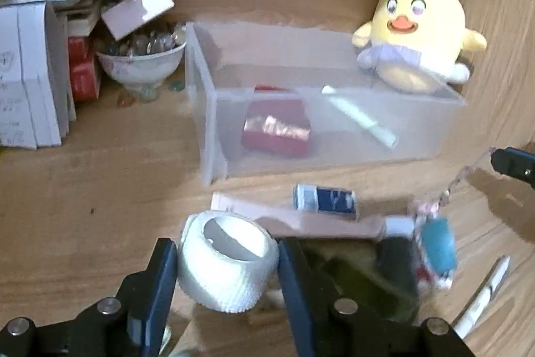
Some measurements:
Question: If this photo were turned upside down, which would then appear lower in it: the red packet at pixel 278,126 or the white tape roll at pixel 215,274?
Answer: the red packet

Question: If a lamp at the camera lit two equally pale objects, which would get less light, the white tape roll at pixel 215,274 or the red packet at pixel 278,126?
Answer: the red packet

Question: Once the picture is rotated 180 degrees, which would have the smaller top-origin y pixel value, the red packet at pixel 278,126 or the white tape roll at pixel 215,274?
Answer: the white tape roll

